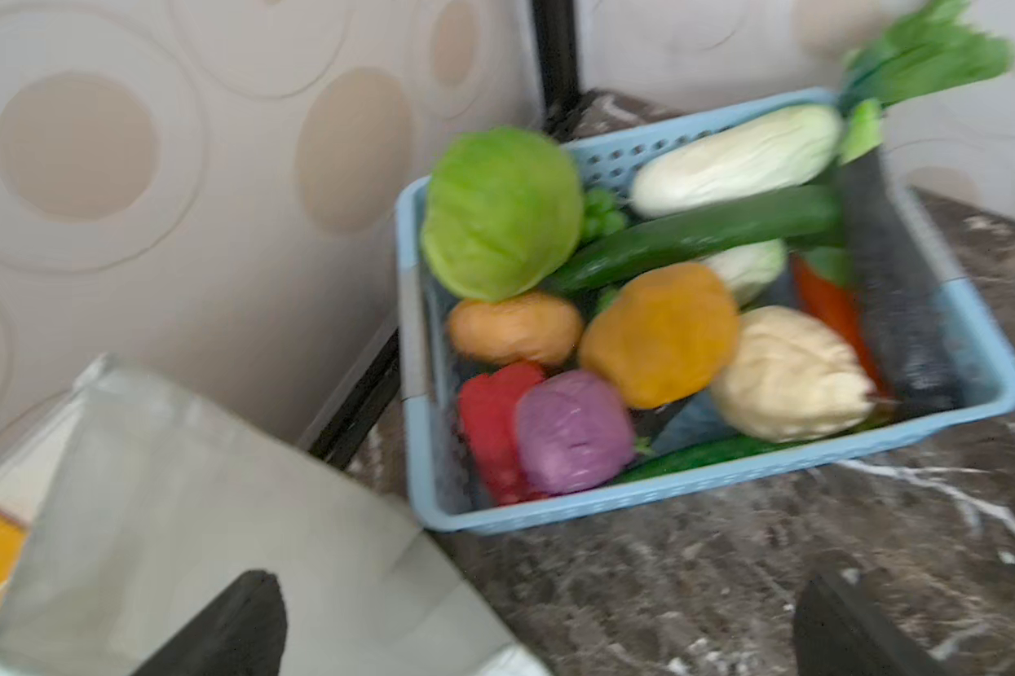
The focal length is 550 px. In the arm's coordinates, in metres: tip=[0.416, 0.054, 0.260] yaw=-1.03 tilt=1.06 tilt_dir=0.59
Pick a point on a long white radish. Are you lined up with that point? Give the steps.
Long white radish: at (734, 160)
Spot straight below the gripper: (567, 665)
Error right in the image: about 0.116 m
Error up in the image: about 0.241 m
Image right, in the arm's axes = (cos(yaw), sin(yaw)) = (cos(-1.03), sin(-1.03)) = (0.515, -0.857)
Image up, in the arm's axes = (-sin(yaw), cos(yaw)) = (0.857, 0.515)
Move = error right * image right + error up * image up = 0.116 * (0.515, -0.857) + 0.241 * (0.857, 0.515) = (0.266, 0.025) m
Target = tip + move = (0.416, 0.054) + (0.266, 0.025) = (0.682, 0.079) m
Distance to move = sqrt(0.266^2 + 0.025^2) = 0.267 m
Lined up (within 0.02 m)? 0.267 >= 0.02, so no
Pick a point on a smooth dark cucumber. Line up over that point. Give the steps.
Smooth dark cucumber: at (699, 233)
Spot straight below the gripper: (567, 665)
Error right in the image: about 0.089 m
Error up in the image: about 0.199 m
Image right, in the arm's axes = (cos(yaw), sin(yaw)) = (cos(-1.03), sin(-1.03)) = (0.515, -0.857)
Image up, in the arm's axes = (-sin(yaw), cos(yaw)) = (0.857, 0.515)
Move = error right * image right + error up * image up = 0.089 * (0.515, -0.857) + 0.199 * (0.857, 0.515) = (0.216, 0.026) m
Target = tip + move = (0.416, 0.054) + (0.216, 0.026) = (0.632, 0.080) m
Distance to move = sqrt(0.216^2 + 0.026^2) = 0.218 m
Lined up before moving (within 0.02 m)? 0.218 >= 0.02, so no
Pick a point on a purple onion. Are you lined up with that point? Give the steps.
Purple onion: at (572, 430)
Spot straight below the gripper: (567, 665)
Error right in the image: about 0.009 m
Error up in the image: about 0.079 m
Image right, in the arm's axes = (cos(yaw), sin(yaw)) = (cos(-1.03), sin(-1.03)) = (0.515, -0.857)
Image up, in the arm's axes = (-sin(yaw), cos(yaw)) = (0.857, 0.515)
Move = error right * image right + error up * image up = 0.009 * (0.515, -0.857) + 0.079 * (0.857, 0.515) = (0.072, 0.033) m
Target = tip + move = (0.416, 0.054) + (0.072, 0.033) = (0.488, 0.087) m
Distance to move = sqrt(0.072^2 + 0.033^2) = 0.079 m
Lined up (within 0.02 m)? 0.079 >= 0.02, so no
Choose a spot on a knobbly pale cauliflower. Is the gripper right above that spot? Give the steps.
Knobbly pale cauliflower: at (792, 375)
Spot straight below the gripper: (567, 665)
Error right in the image: about 0.122 m
Error up in the image: about 0.112 m
Image right, in the arm's axes = (cos(yaw), sin(yaw)) = (cos(-1.03), sin(-1.03)) = (0.515, -0.857)
Image up, in the arm's axes = (-sin(yaw), cos(yaw)) = (0.857, 0.515)
Move = error right * image right + error up * image up = 0.122 * (0.515, -0.857) + 0.112 * (0.857, 0.515) = (0.159, -0.047) m
Target = tip + move = (0.416, 0.054) + (0.159, -0.047) = (0.575, 0.007) m
Distance to move = sqrt(0.159^2 + (-0.047)^2) = 0.166 m
Lined up (within 0.02 m)? 0.166 >= 0.02, so no
